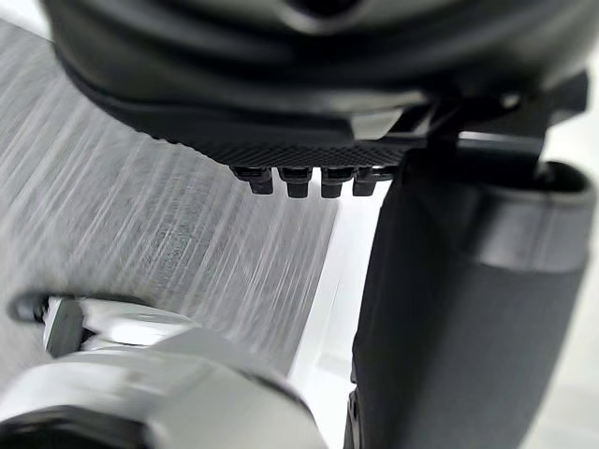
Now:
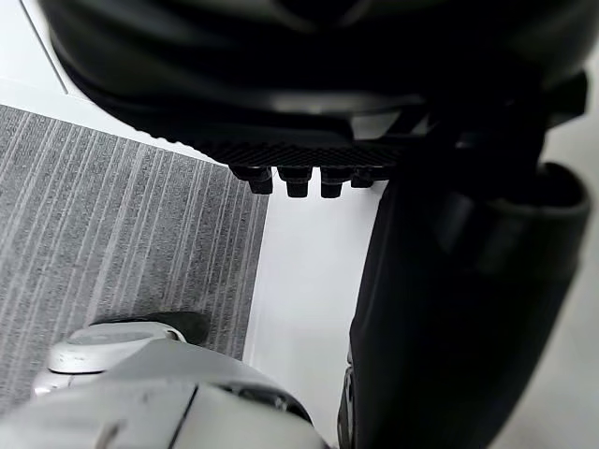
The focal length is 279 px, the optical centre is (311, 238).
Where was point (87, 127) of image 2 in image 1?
hidden
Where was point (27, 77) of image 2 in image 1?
hidden
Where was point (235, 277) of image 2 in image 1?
[305, 272]
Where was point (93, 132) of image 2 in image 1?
hidden
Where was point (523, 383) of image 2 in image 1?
on the gripper
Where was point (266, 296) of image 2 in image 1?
[347, 293]
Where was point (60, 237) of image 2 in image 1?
[184, 210]
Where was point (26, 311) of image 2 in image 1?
[147, 266]
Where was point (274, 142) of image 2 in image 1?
on the gripper
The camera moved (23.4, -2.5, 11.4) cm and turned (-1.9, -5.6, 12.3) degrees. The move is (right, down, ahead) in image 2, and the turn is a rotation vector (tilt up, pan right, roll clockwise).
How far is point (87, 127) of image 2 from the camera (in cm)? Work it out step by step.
In image 1: hidden, so can't triangulate
Depth by eye ≈ 56.1 cm
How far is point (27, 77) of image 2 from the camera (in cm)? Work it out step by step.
In image 1: hidden, so can't triangulate
Depth by eye ≈ 44.7 cm
